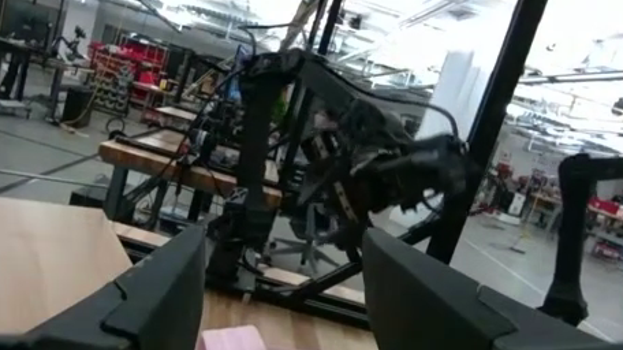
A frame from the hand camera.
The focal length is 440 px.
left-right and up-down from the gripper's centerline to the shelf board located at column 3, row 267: left by 23 cm, then down by 15 cm
